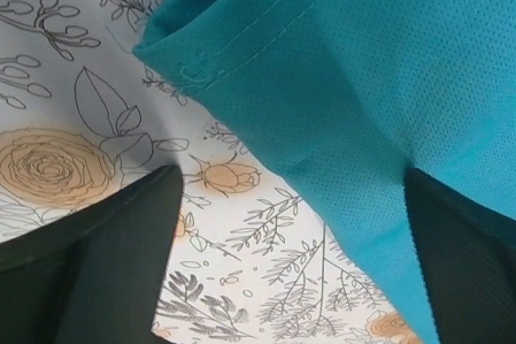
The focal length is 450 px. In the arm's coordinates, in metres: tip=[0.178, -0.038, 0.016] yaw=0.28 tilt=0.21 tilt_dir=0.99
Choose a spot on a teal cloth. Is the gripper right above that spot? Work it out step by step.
Teal cloth: at (452, 13)
Spot straight below the gripper: (289, 178)
Gap right in the image ~ 0.040 m
Gap up in the image ~ 0.059 m
Image right, in the arm's axes = (cos(yaw), sin(yaw)) = (cos(0.28), sin(0.28)) = (0.961, 0.276)
Image up, in the arm's axes = (-sin(yaw), cos(yaw)) = (-0.276, 0.961)
Move = gap right * image right + gap up * image up = 0.040 * (0.961, 0.276) + 0.059 * (-0.276, 0.961) = (0.022, 0.068) m
Goal = tip + move = (0.178, -0.038) + (0.022, 0.068) = (0.200, 0.030) m
Length of the move = sqrt(0.022**2 + 0.068**2) = 0.071 m
Lined up (within 0.02 m)? 0.071 >= 0.02, so no
